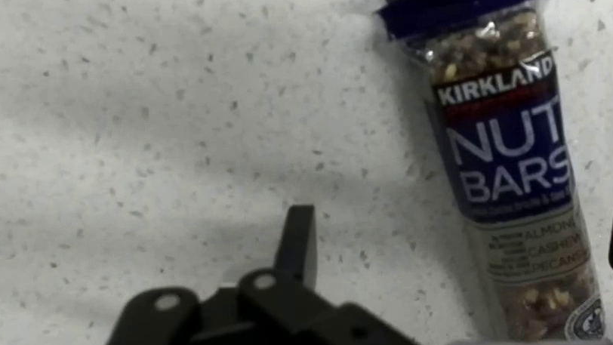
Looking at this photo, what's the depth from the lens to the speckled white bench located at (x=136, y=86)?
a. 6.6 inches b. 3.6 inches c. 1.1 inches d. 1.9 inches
a
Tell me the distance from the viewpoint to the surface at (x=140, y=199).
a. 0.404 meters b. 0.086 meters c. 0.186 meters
c
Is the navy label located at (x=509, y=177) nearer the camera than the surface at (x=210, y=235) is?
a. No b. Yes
b
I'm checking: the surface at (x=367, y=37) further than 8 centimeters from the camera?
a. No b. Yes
b
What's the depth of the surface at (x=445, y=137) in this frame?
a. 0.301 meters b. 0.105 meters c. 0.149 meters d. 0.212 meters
c
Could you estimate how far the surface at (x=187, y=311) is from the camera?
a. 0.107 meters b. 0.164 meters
a
